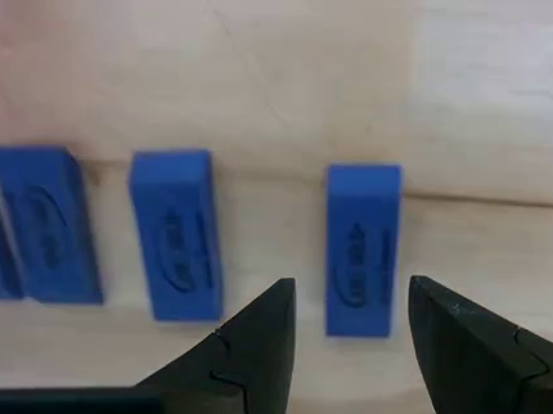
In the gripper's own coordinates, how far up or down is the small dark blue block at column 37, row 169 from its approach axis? Up: 32 mm.
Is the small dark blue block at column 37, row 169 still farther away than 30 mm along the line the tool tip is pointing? No.
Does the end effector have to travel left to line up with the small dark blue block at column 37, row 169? Yes.
